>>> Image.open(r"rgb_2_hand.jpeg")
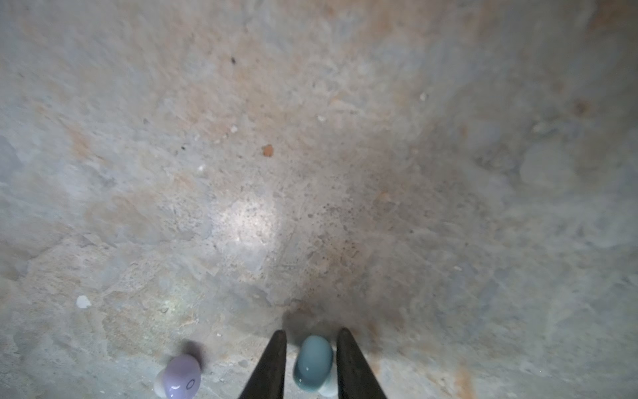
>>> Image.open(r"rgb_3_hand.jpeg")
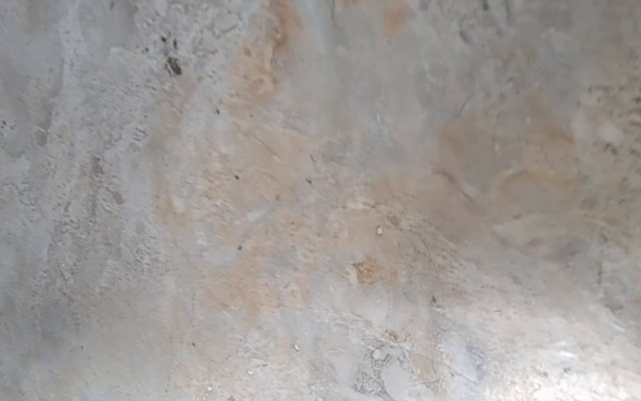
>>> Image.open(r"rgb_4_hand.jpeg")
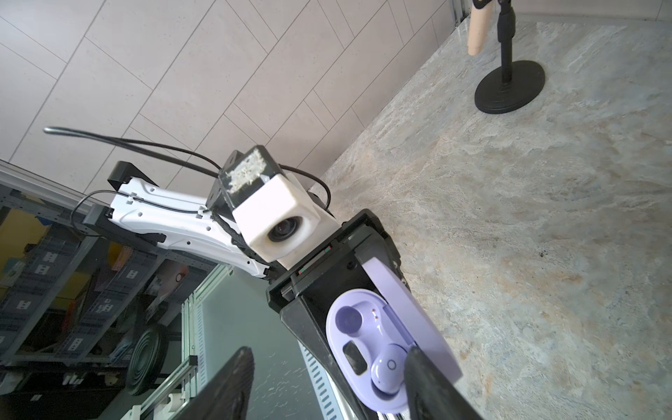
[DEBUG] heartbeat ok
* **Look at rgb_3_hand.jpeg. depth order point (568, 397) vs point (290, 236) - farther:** Point (290, 236).
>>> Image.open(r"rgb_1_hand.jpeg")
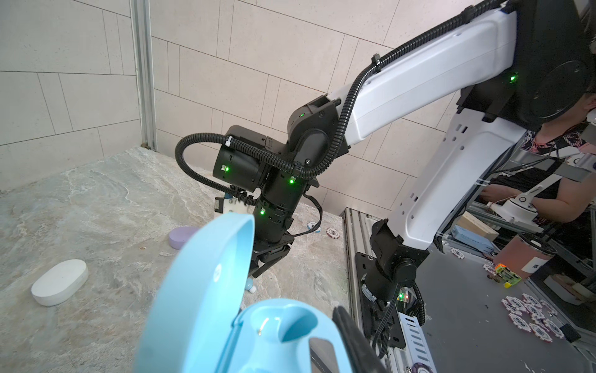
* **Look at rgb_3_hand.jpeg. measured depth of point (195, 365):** 20.1 cm.
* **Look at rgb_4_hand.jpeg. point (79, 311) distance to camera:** 216.3 cm.
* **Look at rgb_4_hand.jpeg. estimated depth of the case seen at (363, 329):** 13.3 cm.
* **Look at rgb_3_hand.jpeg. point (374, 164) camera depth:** 13.0 cm.
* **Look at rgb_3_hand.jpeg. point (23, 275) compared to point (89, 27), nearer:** Point (89, 27).
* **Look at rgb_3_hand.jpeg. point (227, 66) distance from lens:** 15.8 cm.
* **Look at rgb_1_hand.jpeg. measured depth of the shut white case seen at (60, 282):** 28.4 cm.
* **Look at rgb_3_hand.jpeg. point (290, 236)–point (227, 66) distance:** 4.7 cm.
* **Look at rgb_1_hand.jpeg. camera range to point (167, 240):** 41.9 cm.
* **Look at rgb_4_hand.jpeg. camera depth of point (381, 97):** 74.7 cm.
